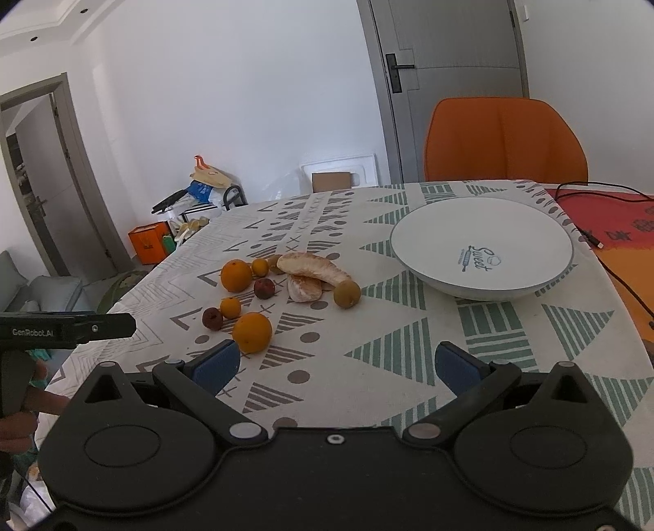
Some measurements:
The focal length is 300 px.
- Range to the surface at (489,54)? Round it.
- 119cm
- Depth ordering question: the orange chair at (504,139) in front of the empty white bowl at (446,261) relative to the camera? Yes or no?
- No
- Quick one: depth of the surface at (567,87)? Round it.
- 82cm
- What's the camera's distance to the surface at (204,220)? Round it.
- 195cm
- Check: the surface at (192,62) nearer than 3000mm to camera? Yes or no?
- Yes
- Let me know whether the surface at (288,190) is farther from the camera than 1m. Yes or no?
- Yes
